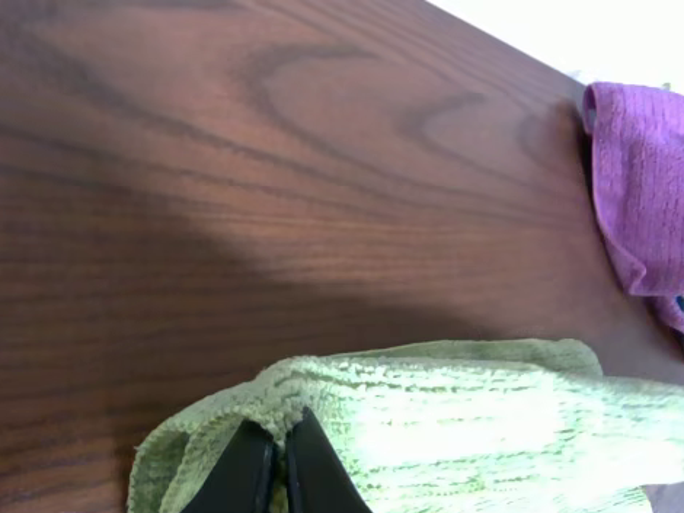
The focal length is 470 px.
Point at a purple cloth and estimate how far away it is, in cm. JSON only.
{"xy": [667, 143], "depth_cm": 37.1}
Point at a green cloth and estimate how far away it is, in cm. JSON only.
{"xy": [485, 430], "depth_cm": 15.7}
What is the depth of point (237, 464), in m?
0.068
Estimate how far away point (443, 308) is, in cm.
23.1
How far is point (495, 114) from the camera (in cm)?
32.8
